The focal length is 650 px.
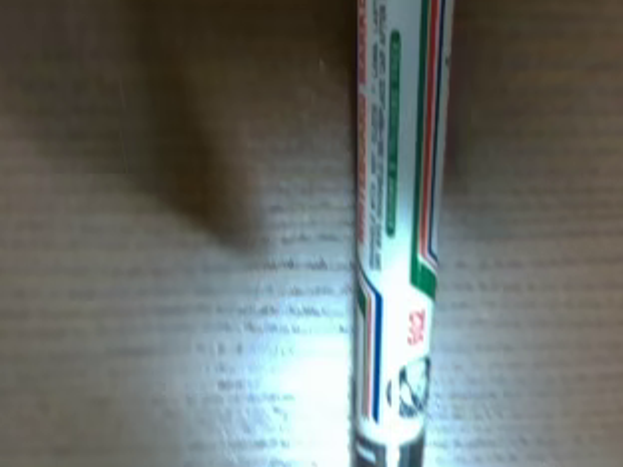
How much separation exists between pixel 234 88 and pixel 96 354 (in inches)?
2.31

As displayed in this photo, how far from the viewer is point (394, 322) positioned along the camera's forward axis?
0.115 meters

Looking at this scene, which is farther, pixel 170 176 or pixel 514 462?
pixel 514 462

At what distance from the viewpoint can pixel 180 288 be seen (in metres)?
0.127

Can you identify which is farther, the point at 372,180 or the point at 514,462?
the point at 514,462

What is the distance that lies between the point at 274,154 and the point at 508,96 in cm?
4.3

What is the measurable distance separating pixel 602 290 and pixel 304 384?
0.065 m

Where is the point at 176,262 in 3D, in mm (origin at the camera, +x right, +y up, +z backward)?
(-25, -6, -125)

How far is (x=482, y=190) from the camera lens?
0.397 ft

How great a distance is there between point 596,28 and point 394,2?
4.0cm

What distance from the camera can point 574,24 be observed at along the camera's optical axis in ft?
0.366

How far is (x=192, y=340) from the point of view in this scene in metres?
0.130

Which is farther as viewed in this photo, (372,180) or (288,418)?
(288,418)

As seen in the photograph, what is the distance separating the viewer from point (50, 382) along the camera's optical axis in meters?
0.133

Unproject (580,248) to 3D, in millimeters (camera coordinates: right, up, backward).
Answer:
(54, -3, -125)

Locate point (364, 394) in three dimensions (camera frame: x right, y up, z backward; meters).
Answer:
(0.010, -0.031, -0.122)

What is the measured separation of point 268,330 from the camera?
13.0 cm

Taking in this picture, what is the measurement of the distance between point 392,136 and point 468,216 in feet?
0.092

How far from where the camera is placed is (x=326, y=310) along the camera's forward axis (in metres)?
0.129

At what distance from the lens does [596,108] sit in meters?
0.116
